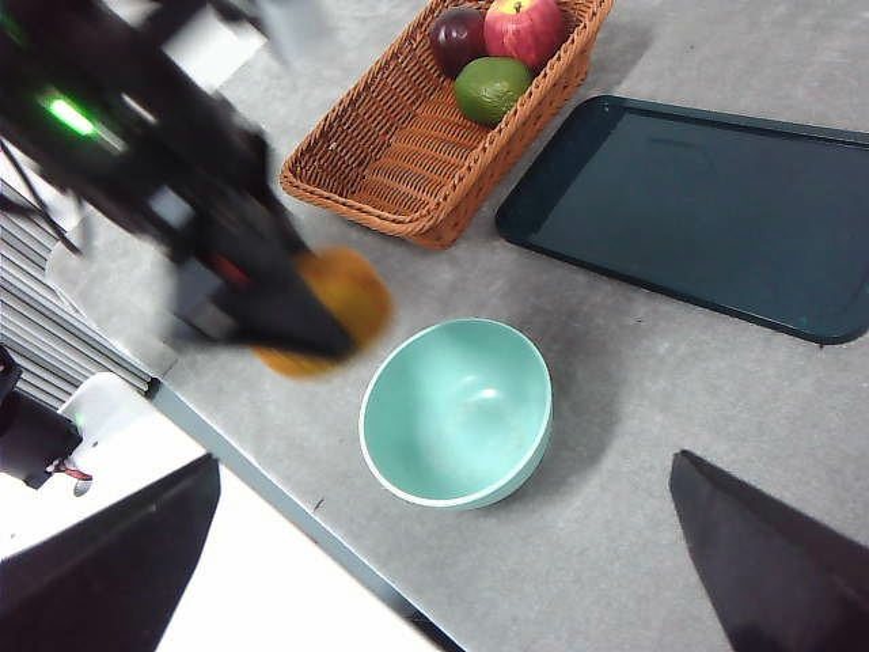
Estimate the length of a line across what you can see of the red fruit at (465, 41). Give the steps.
True size ≈ 5.0 cm
Opposite edges: (431, 43), (484, 41)
Size in pixels = √((484 - 431)² + (43 - 41)²) = 53 px
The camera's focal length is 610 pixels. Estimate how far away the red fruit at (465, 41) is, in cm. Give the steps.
Depth = focal length × true size / size in pixels = 610 × 5.0 / 53 = 57.5 cm
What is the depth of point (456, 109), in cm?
58.7
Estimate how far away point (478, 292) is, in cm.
47.2
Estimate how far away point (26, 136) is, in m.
0.230
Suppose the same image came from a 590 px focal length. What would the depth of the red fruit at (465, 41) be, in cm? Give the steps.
Depth = focal length × true size / size in pixels = 590 × 5.0 / 53 = 55.7 cm
